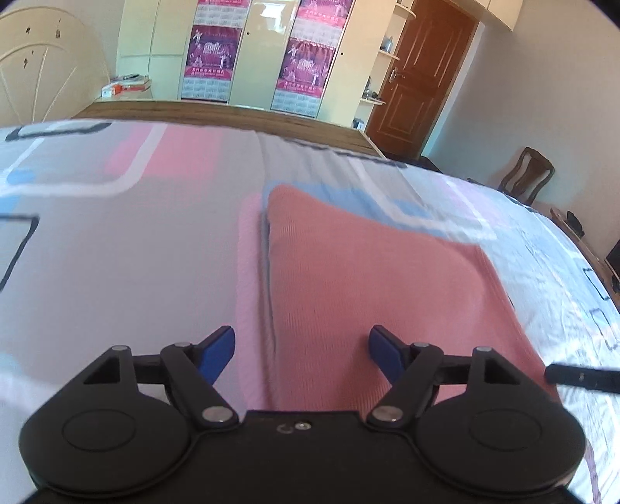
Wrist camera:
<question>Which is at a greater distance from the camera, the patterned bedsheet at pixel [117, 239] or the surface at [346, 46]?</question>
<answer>the surface at [346, 46]</answer>
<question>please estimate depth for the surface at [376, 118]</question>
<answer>282.3 cm</answer>
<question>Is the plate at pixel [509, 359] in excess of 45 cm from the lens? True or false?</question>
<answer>no plate in this image</answer>
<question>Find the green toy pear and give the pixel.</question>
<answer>no green toy pear visible</answer>
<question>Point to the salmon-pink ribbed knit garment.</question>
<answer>[372, 280]</answer>
